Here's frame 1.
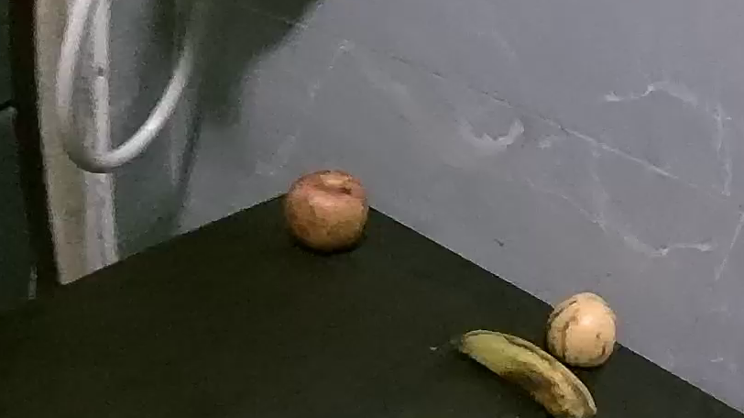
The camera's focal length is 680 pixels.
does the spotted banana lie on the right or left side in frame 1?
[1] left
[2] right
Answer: 2
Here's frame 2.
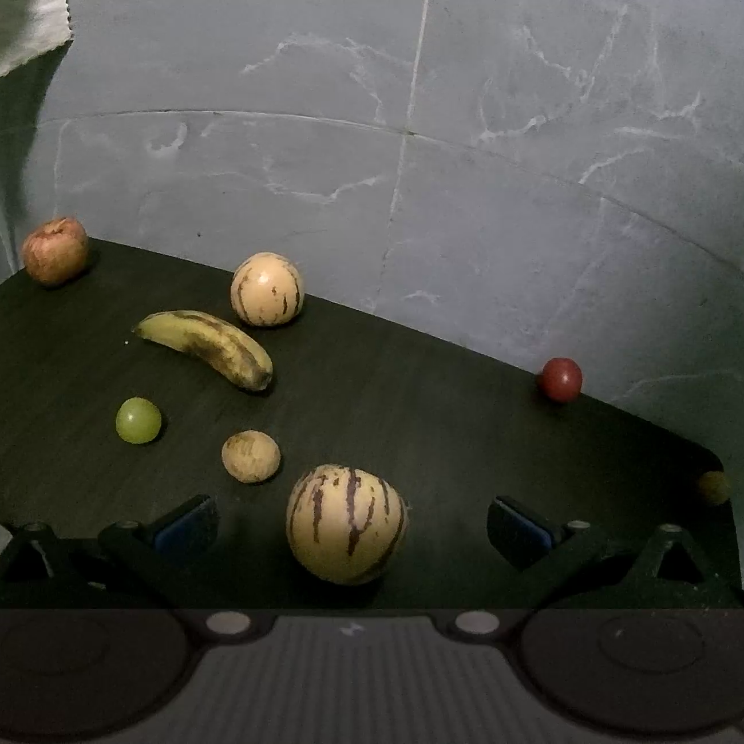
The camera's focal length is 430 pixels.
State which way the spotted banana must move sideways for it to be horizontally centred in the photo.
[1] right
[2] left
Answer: 1
